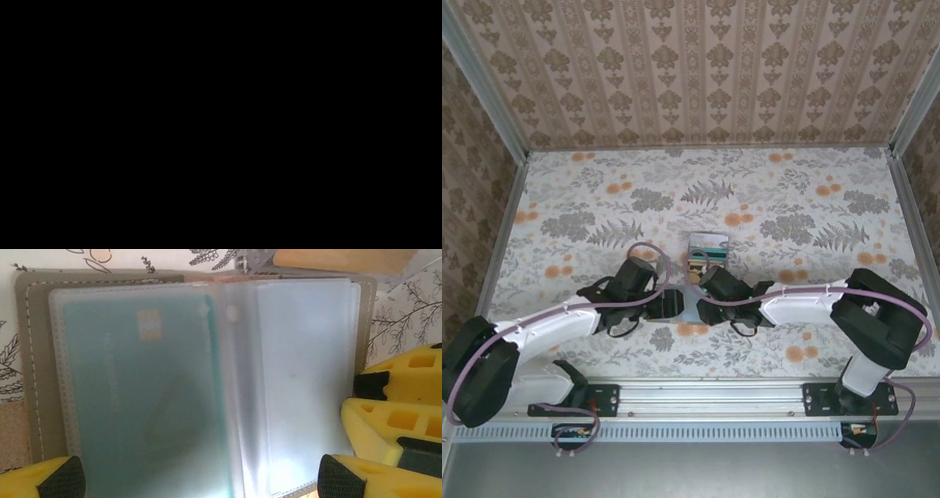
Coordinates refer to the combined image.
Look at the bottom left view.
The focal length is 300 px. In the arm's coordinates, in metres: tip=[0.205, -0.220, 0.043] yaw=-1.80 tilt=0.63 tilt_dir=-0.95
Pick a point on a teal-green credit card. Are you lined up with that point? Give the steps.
Teal-green credit card: at (139, 429)
Spot straight below the gripper: (176, 452)
Gap right in the picture ≈ -0.014 m
Gap up in the picture ≈ 0.010 m
Picture right, in the arm's axes = (cos(yaw), sin(yaw)) = (cos(-1.80), sin(-1.80)) = (-0.227, -0.974)
Picture up, in the arm's axes = (-sin(yaw), cos(yaw)) = (0.974, -0.227)
Move = gap right × picture right + gap up × picture up = -0.014 × (-0.227, -0.974) + 0.010 × (0.974, -0.227) = (0.013, 0.011) m
New position = tip + move = (0.205, -0.220) + (0.013, 0.011) = (0.218, -0.209) m
Distance to move = √(0.013² + 0.011²) = 0.017 m
Lined up (within 0.02 m)? 0.017 < 0.02, so yes
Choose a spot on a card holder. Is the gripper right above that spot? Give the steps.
Card holder: at (37, 367)
Spot straight below the gripper: (176, 452)
Gap right in the picture ≈ -0.046 m
Gap up in the picture ≈ 0.032 m
Picture right, in the arm's axes = (cos(yaw), sin(yaw)) = (cos(-1.80), sin(-1.80)) = (-0.227, -0.974)
Picture up, in the arm's axes = (-sin(yaw), cos(yaw)) = (0.974, -0.227)
Move = gap right × picture right + gap up × picture up = -0.046 × (-0.227, -0.974) + 0.032 × (0.974, -0.227) = (0.042, 0.038) m
New position = tip + move = (0.205, -0.220) + (0.042, 0.038) = (0.247, -0.182) m
Distance to move = √(0.042² + 0.038²) = 0.057 m
Lined up (within 0.02 m)? 0.057 ≥ 0.02, so no
